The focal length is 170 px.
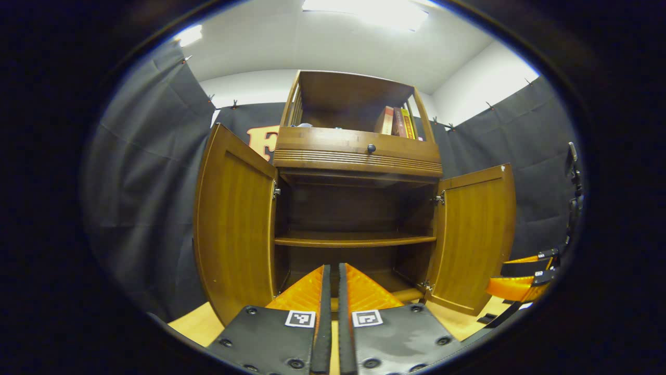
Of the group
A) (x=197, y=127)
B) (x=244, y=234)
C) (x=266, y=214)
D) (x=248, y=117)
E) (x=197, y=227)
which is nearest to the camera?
(x=197, y=227)

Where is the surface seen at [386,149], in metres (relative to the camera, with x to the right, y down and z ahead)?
(0.180, -0.148, 0.503)

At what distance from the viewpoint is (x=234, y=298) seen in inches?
7.75

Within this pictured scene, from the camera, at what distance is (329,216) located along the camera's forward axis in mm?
802

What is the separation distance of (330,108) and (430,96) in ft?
6.964

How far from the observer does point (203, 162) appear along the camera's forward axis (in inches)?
6.50

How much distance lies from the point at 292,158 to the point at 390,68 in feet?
7.139

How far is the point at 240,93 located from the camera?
60.25 inches

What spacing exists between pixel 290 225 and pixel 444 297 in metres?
0.749

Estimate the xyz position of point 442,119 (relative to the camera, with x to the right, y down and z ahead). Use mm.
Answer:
(1545, -1117, 1752)

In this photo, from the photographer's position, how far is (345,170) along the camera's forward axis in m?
0.476

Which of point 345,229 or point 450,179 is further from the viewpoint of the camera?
point 345,229

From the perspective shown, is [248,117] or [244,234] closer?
[244,234]

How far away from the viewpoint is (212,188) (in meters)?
0.184

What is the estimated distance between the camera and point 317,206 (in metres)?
0.799

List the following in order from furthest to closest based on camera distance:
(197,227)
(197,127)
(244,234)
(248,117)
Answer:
1. (248,117)
2. (197,127)
3. (244,234)
4. (197,227)

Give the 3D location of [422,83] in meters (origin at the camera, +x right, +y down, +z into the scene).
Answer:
(1.319, -1.733, 1.661)

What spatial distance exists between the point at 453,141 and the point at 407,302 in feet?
4.834

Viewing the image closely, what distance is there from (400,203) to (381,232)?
0.203 m

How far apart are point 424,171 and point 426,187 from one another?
12.4 cm

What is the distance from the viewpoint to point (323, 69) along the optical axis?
5.462 ft

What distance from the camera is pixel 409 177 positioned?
0.497 meters

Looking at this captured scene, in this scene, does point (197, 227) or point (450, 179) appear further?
point (450, 179)
